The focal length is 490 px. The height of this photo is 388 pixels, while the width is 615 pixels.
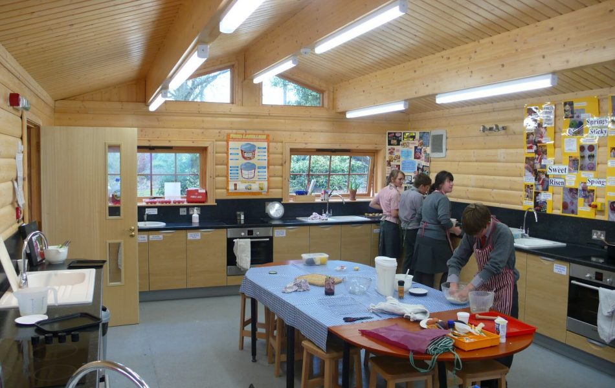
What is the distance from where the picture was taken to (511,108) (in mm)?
6078

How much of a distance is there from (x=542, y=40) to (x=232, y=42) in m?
3.59

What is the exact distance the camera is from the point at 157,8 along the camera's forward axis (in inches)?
140

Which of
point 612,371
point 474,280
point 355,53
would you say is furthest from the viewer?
point 355,53

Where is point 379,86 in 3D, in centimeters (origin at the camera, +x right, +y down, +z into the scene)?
(94, -142, 644)

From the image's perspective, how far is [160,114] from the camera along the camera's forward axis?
22.4 feet

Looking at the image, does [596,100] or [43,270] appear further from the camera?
[596,100]

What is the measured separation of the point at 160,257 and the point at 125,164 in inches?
60.2

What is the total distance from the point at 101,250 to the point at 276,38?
3.12 metres

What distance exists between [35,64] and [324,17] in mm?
2470

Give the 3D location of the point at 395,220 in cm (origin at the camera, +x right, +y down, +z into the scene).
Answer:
(125, 37, 695)

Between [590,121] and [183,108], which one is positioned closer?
[590,121]

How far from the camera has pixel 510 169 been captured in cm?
610

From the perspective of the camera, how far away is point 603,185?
4945 millimetres

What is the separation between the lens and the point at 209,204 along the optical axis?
7117mm

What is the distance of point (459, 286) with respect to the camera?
11.8ft

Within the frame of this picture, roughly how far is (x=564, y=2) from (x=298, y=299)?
3147mm

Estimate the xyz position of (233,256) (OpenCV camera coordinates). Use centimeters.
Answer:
(-103, 87, 677)

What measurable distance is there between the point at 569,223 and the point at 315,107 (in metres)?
3.96

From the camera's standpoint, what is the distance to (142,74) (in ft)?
21.2

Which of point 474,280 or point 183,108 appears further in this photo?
point 183,108

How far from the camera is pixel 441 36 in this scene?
16.4 feet

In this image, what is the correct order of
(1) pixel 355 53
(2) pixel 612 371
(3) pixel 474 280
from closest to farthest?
1. (3) pixel 474 280
2. (2) pixel 612 371
3. (1) pixel 355 53
